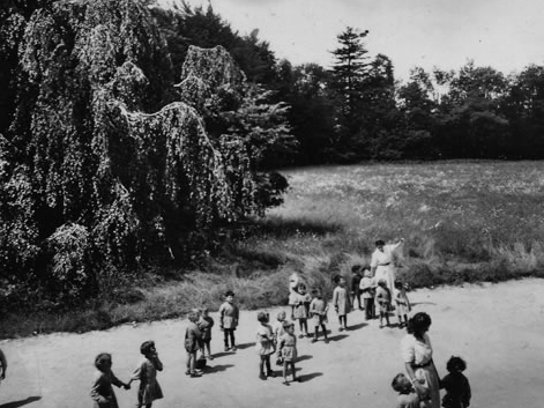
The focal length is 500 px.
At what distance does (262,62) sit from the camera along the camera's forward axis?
41.9 m

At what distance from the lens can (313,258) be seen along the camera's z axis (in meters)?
15.0

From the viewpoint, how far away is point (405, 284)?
533 inches

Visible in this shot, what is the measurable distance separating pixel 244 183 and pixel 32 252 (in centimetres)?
538

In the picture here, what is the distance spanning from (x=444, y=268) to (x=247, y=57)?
2527 cm

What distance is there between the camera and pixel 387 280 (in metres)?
11.2

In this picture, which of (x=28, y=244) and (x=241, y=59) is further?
(x=241, y=59)

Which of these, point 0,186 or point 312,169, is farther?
point 312,169

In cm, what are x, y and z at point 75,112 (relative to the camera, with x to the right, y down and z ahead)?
(-452, -213, 1201)

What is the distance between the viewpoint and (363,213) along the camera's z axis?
22071 mm

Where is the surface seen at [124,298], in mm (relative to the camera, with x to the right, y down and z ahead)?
(-3598, 2327, 12715)

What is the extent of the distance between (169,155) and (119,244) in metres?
2.39

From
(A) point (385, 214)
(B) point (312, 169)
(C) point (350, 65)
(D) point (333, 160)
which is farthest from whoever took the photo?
(C) point (350, 65)

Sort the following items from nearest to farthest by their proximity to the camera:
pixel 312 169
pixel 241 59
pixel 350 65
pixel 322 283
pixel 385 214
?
pixel 322 283 < pixel 385 214 < pixel 241 59 < pixel 312 169 < pixel 350 65

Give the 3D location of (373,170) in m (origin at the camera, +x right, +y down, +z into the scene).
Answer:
(8.39, -2.75, 39.99)

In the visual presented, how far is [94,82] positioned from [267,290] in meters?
6.66

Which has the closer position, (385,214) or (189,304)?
(189,304)

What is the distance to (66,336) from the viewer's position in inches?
442

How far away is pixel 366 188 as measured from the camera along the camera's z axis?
29294mm

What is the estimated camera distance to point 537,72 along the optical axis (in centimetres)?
5553

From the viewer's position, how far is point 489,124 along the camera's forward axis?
56.0 metres

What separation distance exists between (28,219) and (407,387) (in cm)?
940

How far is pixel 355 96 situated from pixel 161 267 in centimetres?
6027
